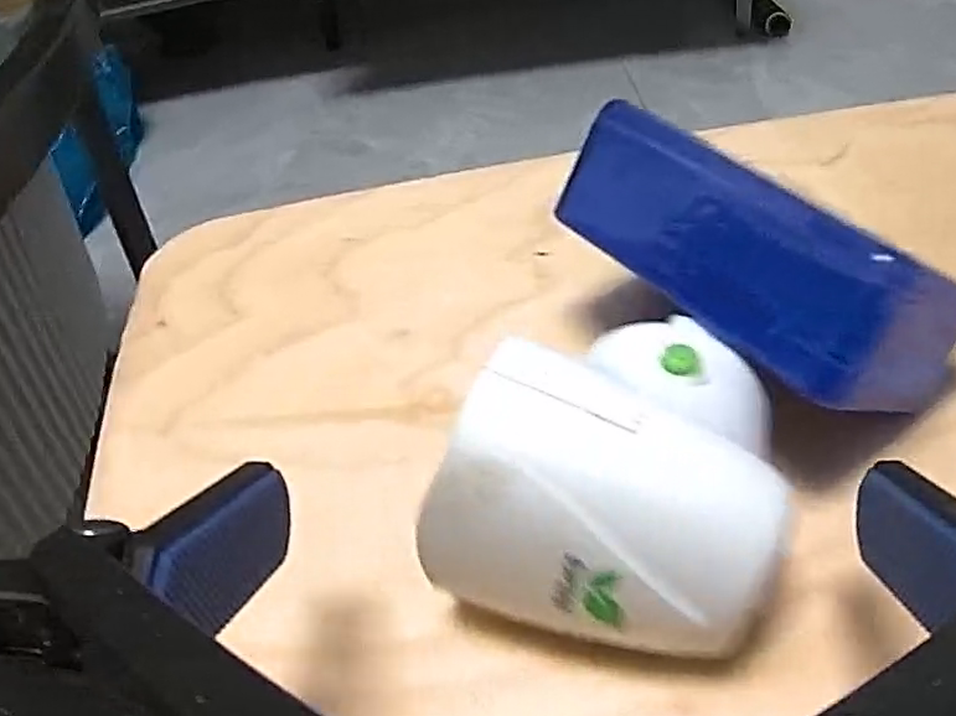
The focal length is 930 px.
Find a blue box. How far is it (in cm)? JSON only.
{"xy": [816, 301], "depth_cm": 16.9}
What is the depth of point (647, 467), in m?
0.143
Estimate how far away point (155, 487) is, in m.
0.205
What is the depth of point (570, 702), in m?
0.159
